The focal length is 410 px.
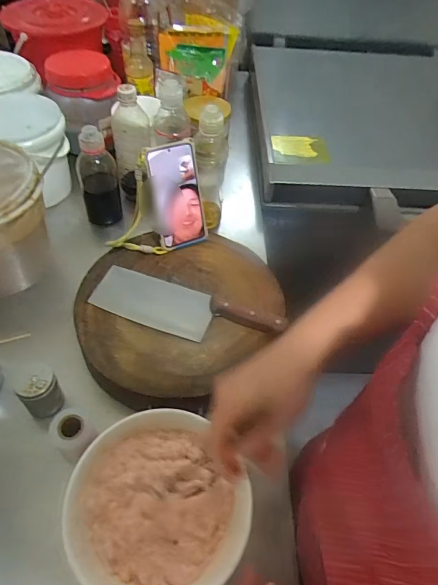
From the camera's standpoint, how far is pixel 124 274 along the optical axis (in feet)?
2.07

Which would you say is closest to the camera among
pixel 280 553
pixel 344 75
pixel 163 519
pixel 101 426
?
pixel 163 519

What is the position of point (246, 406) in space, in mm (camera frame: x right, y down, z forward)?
(22, 92, 329)

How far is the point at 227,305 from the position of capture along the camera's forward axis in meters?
0.59

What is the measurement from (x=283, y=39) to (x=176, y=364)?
1246 mm

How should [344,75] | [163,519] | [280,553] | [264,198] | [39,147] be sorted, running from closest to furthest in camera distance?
[163,519] < [280,553] < [39,147] < [264,198] < [344,75]

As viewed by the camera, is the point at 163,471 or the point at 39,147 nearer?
the point at 163,471

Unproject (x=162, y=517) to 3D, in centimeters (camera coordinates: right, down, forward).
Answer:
(-6.2, 24.7, 44.8)

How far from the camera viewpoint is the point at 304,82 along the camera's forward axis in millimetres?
1327

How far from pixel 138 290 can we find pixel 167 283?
0.148 feet

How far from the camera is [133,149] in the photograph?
75.0 centimetres

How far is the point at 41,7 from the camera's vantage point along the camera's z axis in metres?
0.96

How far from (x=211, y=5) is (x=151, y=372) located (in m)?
0.89

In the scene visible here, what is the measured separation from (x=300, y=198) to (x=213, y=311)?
36.3 centimetres

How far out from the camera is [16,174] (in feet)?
1.98

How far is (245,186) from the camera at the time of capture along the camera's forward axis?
1.09 meters

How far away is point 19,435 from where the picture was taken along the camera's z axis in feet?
1.83

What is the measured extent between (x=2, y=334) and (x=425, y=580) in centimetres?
63.2

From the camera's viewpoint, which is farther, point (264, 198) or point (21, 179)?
point (264, 198)

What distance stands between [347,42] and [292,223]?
3.180ft

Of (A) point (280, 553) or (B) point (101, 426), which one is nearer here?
(A) point (280, 553)

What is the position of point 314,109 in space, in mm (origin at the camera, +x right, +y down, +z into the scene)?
(337, -644, 1427)

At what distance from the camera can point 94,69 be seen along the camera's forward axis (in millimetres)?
831
